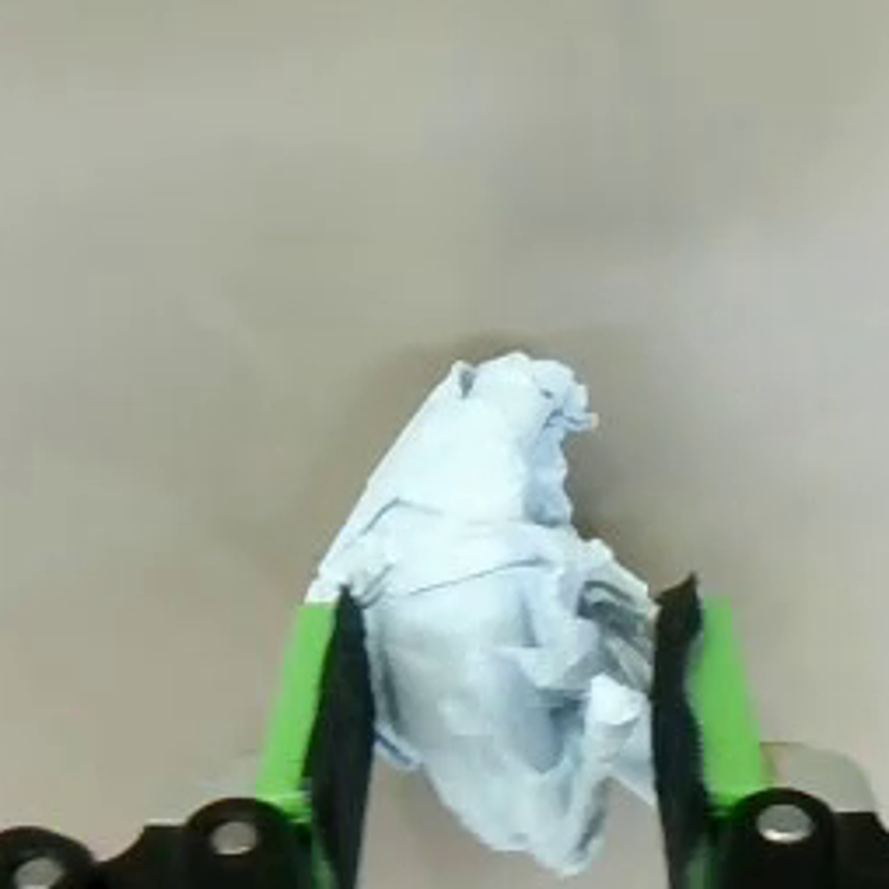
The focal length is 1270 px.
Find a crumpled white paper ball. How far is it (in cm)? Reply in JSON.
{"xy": [491, 603], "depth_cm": 14.5}
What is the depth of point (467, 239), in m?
0.170
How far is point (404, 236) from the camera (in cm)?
17.0
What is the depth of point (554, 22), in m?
0.167
